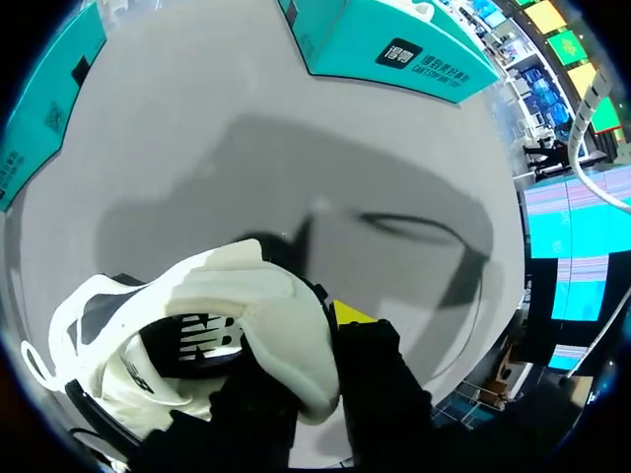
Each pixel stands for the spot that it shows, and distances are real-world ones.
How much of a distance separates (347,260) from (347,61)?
252 millimetres

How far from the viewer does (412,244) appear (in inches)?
9.87

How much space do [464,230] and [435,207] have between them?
0.295ft

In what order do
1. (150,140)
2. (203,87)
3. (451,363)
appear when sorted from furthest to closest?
(451,363) → (203,87) → (150,140)

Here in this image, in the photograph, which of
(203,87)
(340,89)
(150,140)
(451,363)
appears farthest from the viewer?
(451,363)

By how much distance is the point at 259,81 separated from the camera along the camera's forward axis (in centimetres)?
20.5

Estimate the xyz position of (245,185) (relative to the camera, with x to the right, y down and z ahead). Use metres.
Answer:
(-0.072, -0.040, 0.192)

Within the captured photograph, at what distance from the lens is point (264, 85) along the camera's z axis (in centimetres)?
20.7

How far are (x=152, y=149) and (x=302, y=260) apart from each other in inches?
8.06

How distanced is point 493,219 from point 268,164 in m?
0.461

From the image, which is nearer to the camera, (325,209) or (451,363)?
(325,209)

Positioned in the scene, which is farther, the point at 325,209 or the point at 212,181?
the point at 325,209

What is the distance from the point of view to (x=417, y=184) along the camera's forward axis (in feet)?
0.866

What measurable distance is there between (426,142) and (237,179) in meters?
0.282

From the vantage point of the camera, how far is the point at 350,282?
0.712ft

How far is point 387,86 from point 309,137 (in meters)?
0.187

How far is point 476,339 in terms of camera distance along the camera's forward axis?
303 millimetres

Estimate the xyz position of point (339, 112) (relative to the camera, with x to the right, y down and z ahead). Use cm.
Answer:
(2.5, -14.4, 23.5)

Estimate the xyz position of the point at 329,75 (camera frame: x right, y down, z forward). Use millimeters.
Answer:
(14, -212, 236)

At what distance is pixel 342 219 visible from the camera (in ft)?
0.725

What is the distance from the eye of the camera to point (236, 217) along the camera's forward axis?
18.6 centimetres

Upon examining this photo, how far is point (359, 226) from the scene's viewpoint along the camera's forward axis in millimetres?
227
